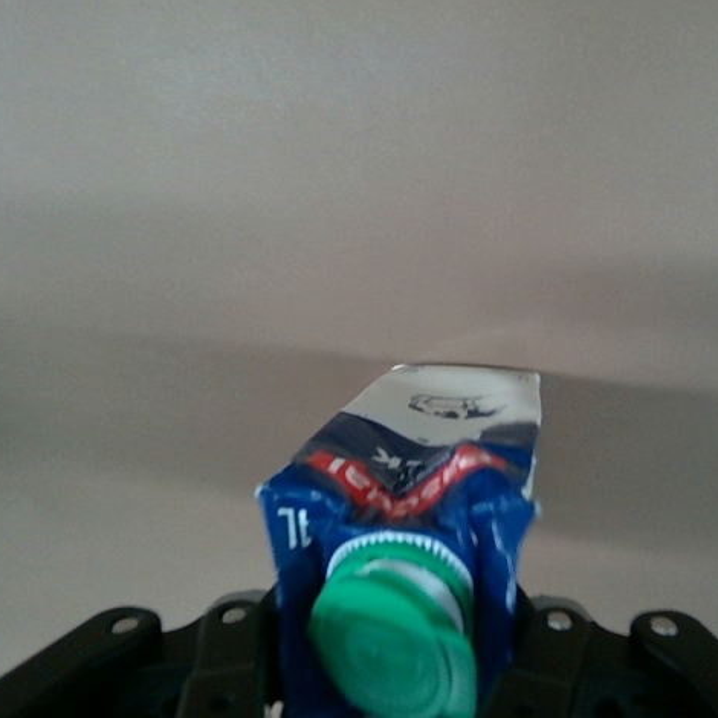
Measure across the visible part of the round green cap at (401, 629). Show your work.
True size ≈ 2.9 cm
Opposite edges: (309, 629), (471, 629)
Apparent size = 471 − 309 = 162 px
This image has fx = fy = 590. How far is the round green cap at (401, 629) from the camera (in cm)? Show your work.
Depth = focal length × true size / apparent size = 590 × 2.9 / 162 = 10.6 cm
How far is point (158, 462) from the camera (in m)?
0.333
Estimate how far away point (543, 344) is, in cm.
28.9
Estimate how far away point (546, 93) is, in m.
0.254
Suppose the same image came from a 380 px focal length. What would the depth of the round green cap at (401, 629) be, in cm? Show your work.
Depth = focal length × true size / apparent size = 380 × 2.9 / 162 = 6.8 cm
